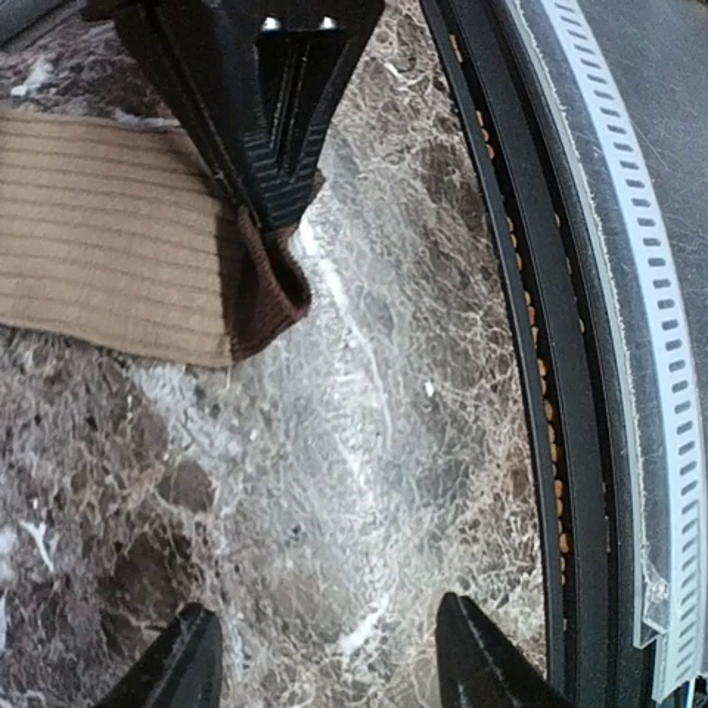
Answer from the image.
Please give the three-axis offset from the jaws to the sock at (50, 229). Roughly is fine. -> Looks like 9 cm left, 7 cm up and 8 cm forward.
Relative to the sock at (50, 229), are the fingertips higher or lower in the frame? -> In the frame, the fingertips appear lower than the sock at (50, 229).
